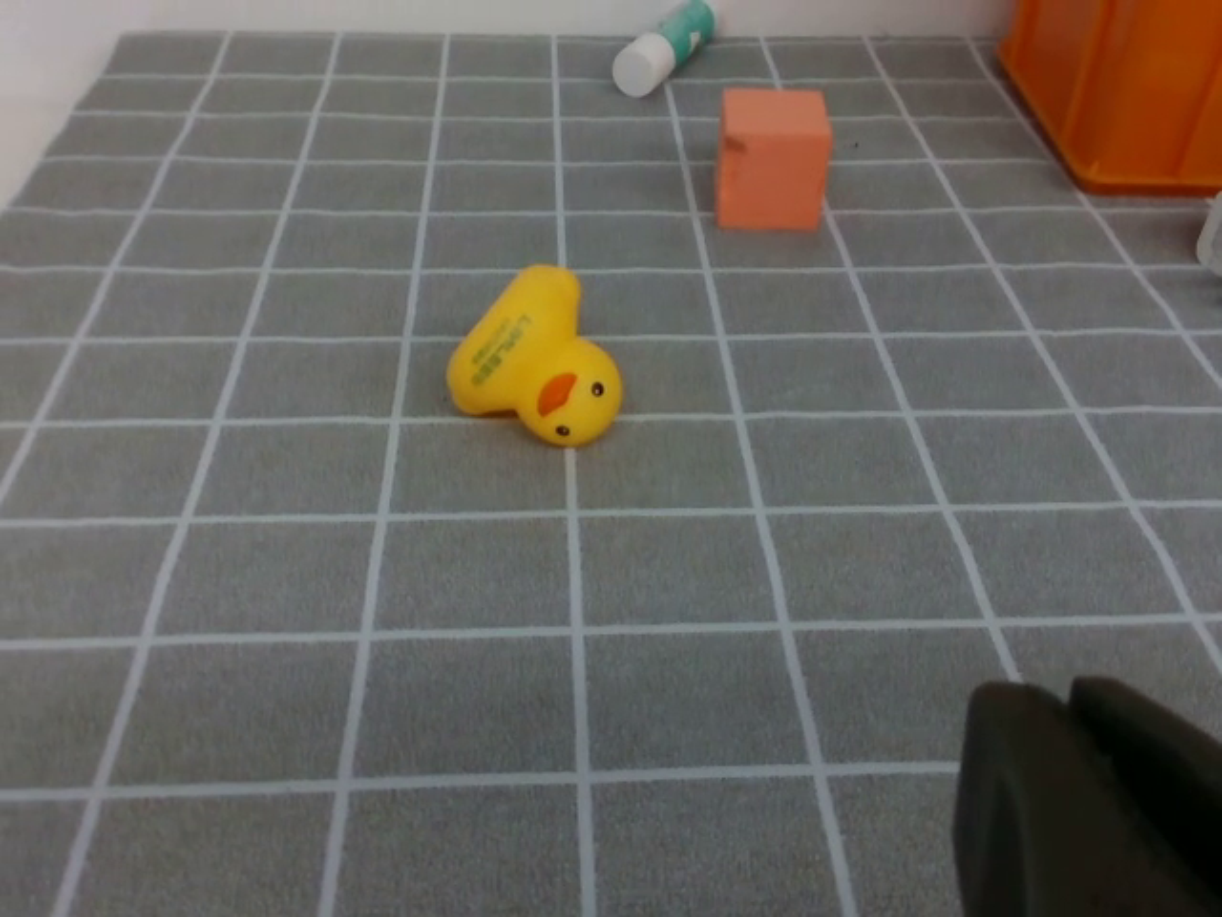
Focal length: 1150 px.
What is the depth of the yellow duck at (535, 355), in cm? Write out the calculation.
Physical size ≈ 4.5 cm
Opposite edges: (485, 315), (612, 419)
Size in pixels = √((612 − 485)² + (419 − 315)²) = 164 px
Distance = focal length × physical size / size in pixels = 1150 × 4.5 / 164 = 31.6 cm
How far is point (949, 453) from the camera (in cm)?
32.2
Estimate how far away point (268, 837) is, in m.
0.233
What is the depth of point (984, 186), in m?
0.442
